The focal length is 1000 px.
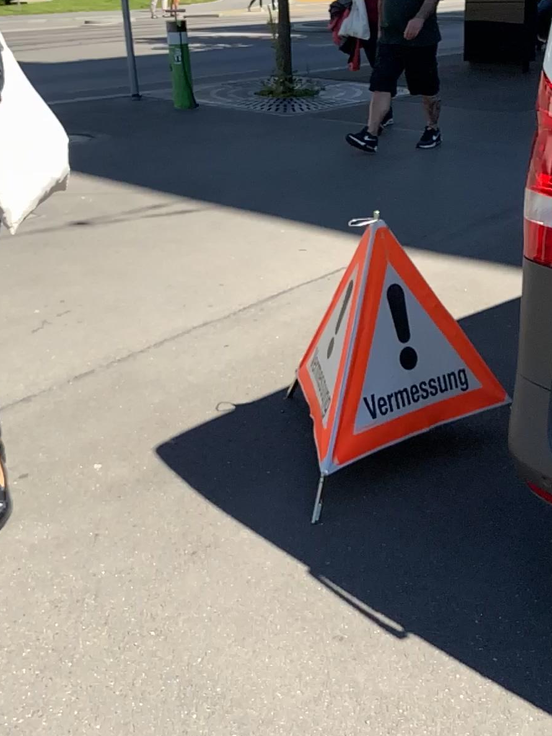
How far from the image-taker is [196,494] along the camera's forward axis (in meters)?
2.73

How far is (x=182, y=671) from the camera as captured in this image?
205 centimetres

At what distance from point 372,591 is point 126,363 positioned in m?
1.56

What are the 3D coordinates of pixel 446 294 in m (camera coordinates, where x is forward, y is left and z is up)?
(4.14, -0.72, 0.31)

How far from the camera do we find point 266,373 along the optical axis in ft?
11.2

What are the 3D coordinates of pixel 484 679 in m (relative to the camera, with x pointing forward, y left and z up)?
(1.97, -0.42, -0.62)

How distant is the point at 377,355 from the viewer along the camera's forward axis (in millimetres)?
2792

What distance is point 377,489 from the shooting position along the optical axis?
270 cm

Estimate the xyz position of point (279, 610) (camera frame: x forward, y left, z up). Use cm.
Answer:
(222, -1, -54)

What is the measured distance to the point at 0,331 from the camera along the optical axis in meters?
3.88

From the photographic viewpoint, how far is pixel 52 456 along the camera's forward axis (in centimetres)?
298

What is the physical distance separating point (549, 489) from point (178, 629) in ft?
2.84

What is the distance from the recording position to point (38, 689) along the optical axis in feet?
6.63

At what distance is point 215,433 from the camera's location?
3.05 metres

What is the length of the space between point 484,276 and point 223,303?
1188 millimetres

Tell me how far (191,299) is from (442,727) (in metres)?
2.44
